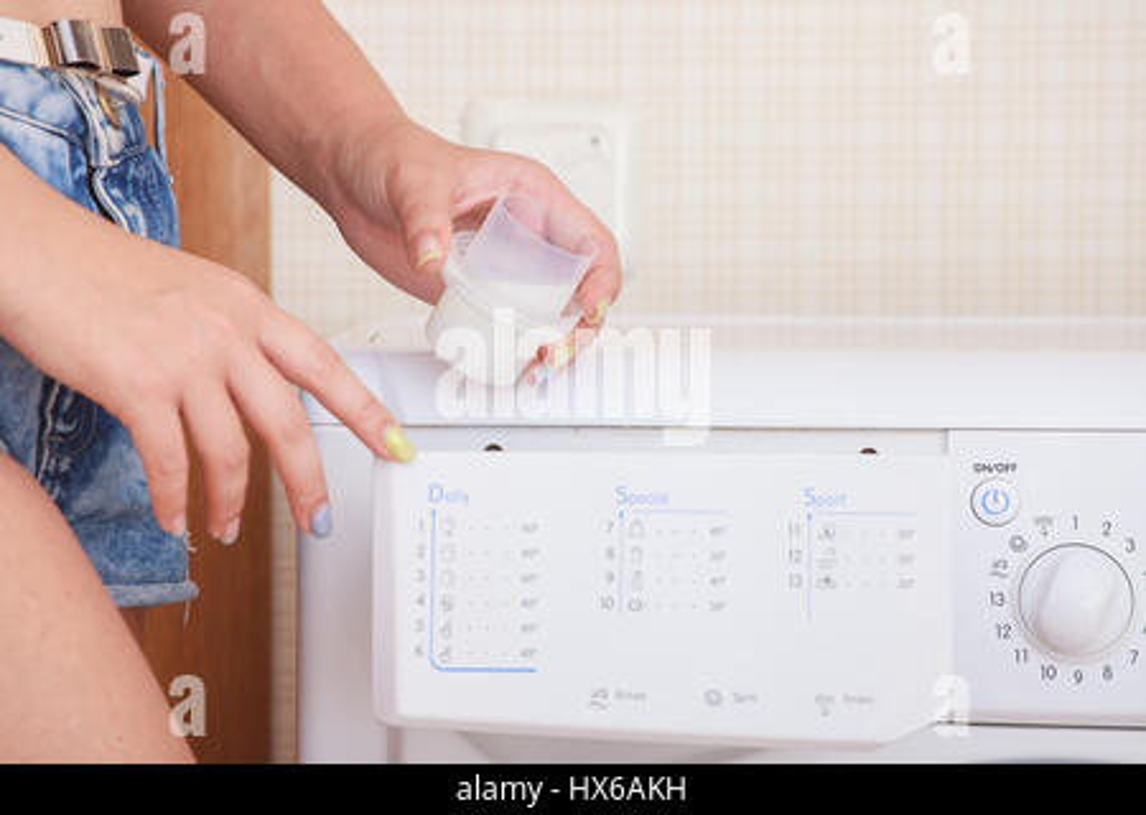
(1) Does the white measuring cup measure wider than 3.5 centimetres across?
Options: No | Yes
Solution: Yes
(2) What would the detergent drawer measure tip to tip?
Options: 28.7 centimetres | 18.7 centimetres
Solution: 18.7 centimetres
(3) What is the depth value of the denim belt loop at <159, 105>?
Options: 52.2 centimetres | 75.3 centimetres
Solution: 75.3 centimetres
